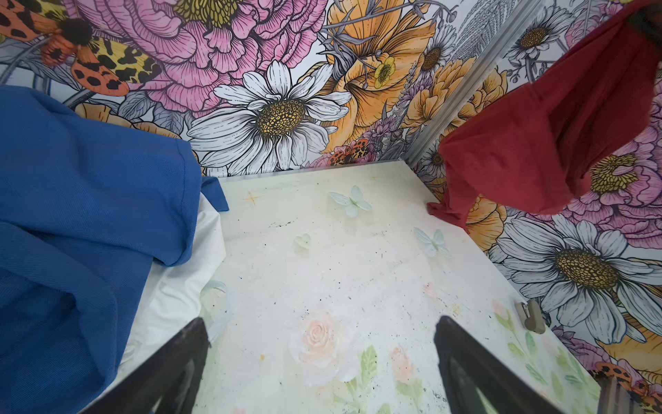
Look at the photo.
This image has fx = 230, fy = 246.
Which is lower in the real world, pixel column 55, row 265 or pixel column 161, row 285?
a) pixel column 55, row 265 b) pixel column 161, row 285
b

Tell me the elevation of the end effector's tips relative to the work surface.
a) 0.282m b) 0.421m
a

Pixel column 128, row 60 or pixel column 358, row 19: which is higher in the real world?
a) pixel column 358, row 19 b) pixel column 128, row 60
a

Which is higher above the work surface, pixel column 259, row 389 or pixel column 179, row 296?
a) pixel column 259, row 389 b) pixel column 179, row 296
b

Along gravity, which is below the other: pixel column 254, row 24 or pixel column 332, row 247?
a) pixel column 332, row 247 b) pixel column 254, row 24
a

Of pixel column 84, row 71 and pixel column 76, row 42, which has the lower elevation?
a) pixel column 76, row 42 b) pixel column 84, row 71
b

